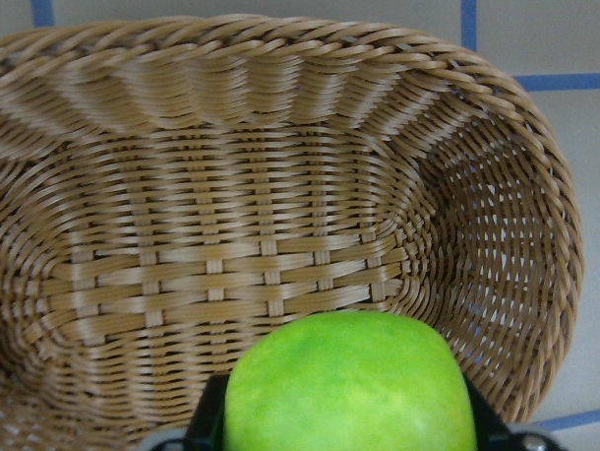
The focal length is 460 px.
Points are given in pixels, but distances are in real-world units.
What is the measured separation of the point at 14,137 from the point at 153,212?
0.070 meters

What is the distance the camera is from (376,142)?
0.258 m

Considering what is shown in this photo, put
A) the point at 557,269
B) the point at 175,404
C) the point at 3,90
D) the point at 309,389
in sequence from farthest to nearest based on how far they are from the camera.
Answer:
the point at 175,404
the point at 557,269
the point at 3,90
the point at 309,389

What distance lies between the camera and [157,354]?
0.250 m

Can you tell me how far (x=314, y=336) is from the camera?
0.139 m

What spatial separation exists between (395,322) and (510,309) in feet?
0.456

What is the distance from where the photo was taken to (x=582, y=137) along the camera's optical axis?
0.298 meters

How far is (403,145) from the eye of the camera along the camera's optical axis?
0.841 feet

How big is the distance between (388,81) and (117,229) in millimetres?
152

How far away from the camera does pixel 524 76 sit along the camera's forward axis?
28.4 centimetres

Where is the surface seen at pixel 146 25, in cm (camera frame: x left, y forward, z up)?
(5.8, 17.2, 7.5)

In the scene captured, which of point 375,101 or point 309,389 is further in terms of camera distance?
point 375,101

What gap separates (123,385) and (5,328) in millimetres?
67

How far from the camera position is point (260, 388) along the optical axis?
0.422ft

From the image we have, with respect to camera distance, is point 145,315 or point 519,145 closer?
point 519,145

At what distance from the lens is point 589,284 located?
12.45 inches

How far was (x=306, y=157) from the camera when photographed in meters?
0.249

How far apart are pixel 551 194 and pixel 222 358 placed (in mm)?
191

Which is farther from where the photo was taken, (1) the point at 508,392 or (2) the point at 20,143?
(1) the point at 508,392

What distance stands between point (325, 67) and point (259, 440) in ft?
0.489

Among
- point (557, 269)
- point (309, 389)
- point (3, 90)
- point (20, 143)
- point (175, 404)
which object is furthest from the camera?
point (175, 404)

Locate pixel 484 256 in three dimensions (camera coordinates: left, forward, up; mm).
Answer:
(-108, 266, -18)

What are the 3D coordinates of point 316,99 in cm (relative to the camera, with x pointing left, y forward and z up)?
(-0.8, 22.4, 6.1)
